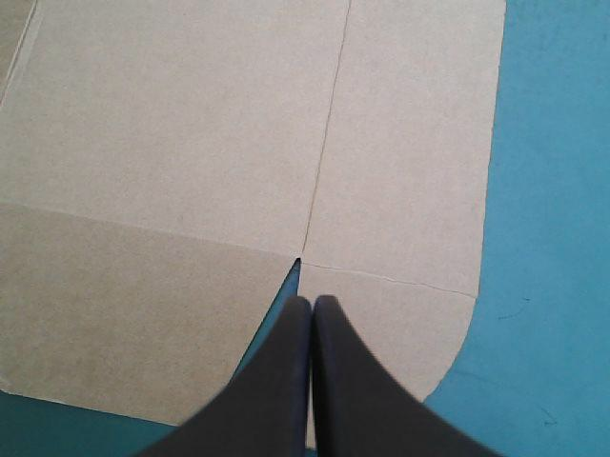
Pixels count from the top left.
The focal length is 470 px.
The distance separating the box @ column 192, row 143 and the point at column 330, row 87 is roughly 9.0 centimeters.
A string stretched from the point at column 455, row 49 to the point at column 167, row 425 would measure 27.4 centimeters.
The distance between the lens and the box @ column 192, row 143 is 27.7 centimeters.
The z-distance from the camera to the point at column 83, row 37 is 28.9 centimeters.
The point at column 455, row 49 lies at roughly 29.9 centimeters from the camera.
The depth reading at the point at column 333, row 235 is 26.8 centimeters.
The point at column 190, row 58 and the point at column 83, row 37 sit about 6.6 centimeters from each other.
